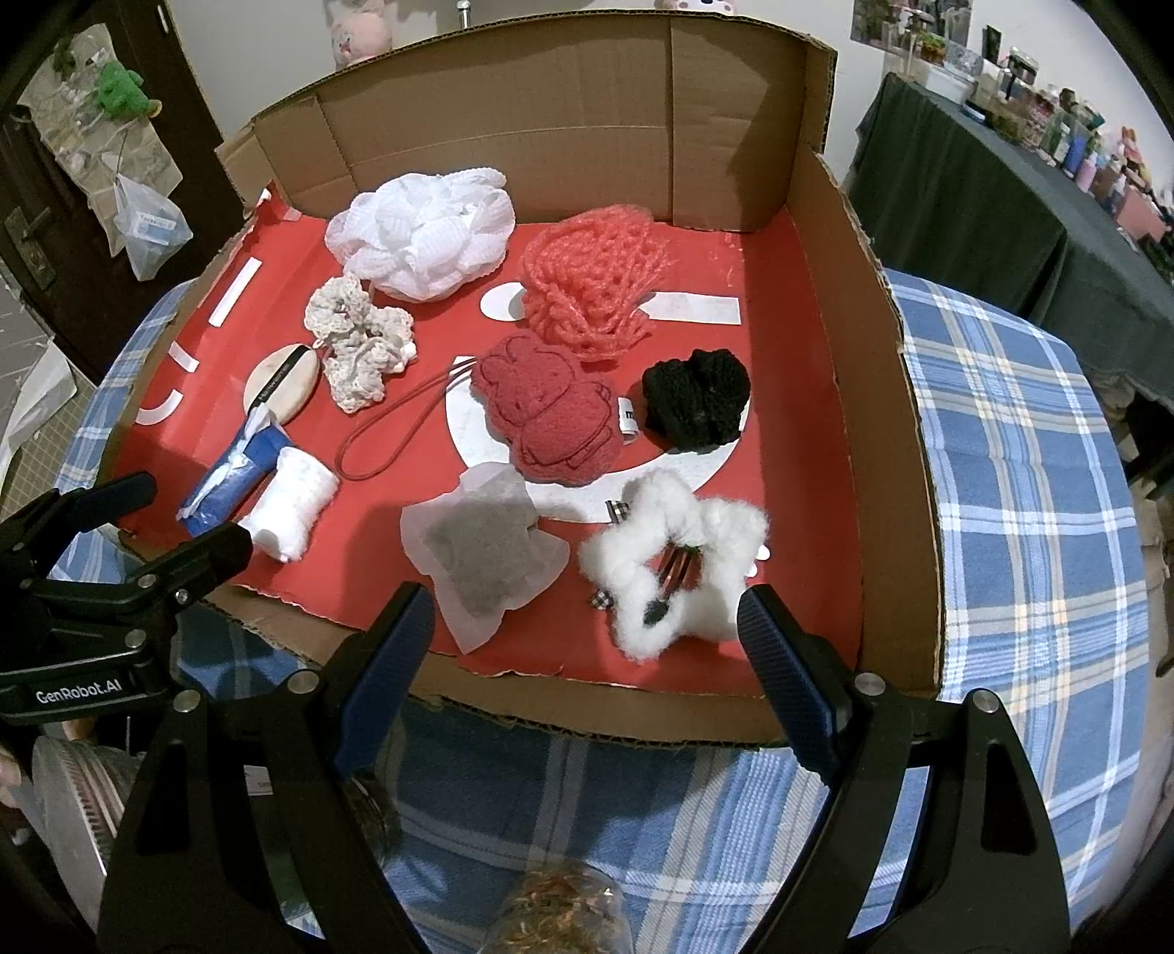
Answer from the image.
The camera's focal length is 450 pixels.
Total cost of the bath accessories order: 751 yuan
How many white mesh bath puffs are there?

Just one.

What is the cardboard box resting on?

It is resting on a blue and white plaid cloth.

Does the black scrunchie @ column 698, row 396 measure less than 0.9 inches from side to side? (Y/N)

N

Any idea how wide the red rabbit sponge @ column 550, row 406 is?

roughly 1.7 inches

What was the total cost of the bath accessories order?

The order cost 751 yuan in total.

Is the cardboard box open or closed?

The cardboard box is open.

